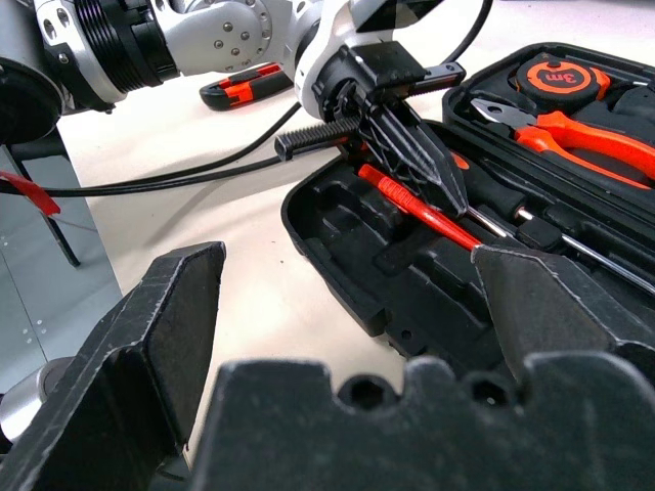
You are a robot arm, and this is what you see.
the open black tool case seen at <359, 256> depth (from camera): 24.4 cm
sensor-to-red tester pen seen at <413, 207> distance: 24.2 cm
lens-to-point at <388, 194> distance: 25.3 cm
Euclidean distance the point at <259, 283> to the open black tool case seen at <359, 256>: 6.4 cm
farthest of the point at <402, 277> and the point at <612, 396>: the point at <402, 277>
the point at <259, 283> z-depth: 25.3 cm
